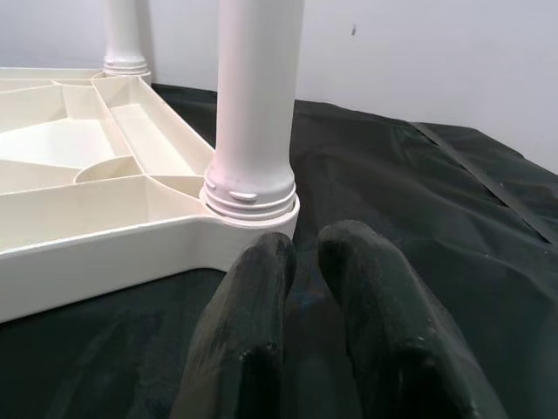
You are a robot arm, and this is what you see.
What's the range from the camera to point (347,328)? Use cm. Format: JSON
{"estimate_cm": 7.7}
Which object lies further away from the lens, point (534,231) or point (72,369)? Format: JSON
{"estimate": "point (534,231)"}
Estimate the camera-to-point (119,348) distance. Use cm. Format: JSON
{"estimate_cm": 13.6}
